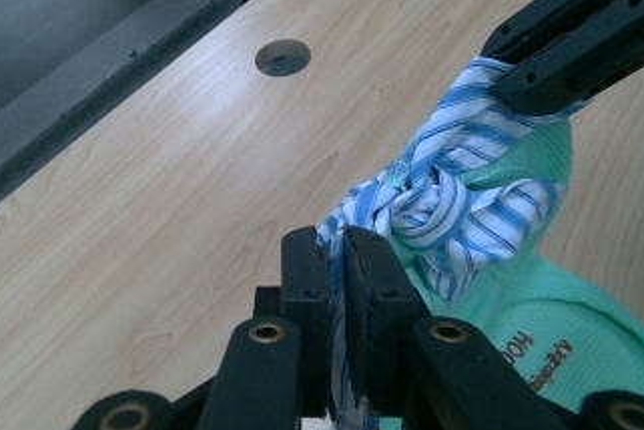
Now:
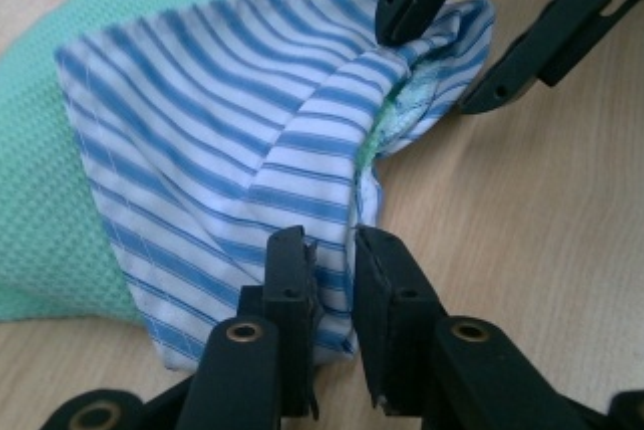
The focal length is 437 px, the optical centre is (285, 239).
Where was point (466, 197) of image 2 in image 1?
out of view
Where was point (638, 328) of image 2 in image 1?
out of view
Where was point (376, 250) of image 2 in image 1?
on the gripper
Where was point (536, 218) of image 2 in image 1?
out of view
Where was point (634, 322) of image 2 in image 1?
out of view
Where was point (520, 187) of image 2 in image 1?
out of view
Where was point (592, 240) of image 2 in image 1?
out of view
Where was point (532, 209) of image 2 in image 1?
out of view
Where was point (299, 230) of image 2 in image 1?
moved
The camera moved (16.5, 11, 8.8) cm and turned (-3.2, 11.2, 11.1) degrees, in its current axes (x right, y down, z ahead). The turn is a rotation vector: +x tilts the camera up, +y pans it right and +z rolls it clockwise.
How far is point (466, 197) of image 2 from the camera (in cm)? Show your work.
Match in image 1: out of view, so can't triangulate
Depth ~ 13.6 cm
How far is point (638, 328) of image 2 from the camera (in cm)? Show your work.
Match in image 1: out of view, so can't triangulate
Depth ~ 11.7 cm
